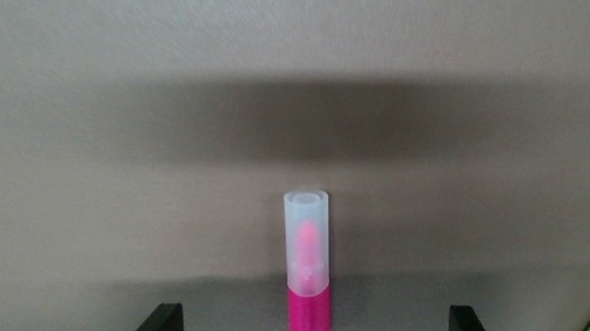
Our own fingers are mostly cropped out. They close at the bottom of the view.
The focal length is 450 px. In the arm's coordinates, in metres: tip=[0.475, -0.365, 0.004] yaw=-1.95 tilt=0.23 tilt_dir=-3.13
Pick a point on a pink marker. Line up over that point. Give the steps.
Pink marker: pixel (308, 321)
Where the gripper would land: (317, 312)
Gap right in the picture ~ -0.003 m
Gap up in the picture ~ -0.003 m
Picture right, in the arm's axes = (cos(yaw), sin(yaw)) = (cos(-1.95), sin(-1.95)) = (-0.370, -0.929)
Picture up, in the arm's axes = (-sin(yaw), cos(yaw)) = (0.929, -0.370)
Move = gap right * picture right + gap up * picture up = -0.003 * (-0.370, -0.929) + (-0.003) * (0.929, -0.370) = (-0.002, 0.004) m
Goal = tip + move = (0.475, -0.365) + (-0.002, 0.004) = (0.473, -0.361) m
Distance to move = sqrt((-0.002)**2 + 0.004**2) = 0.004 m
Lined up before the move (within 0.02 m)? 0.004 < 0.02, so yes
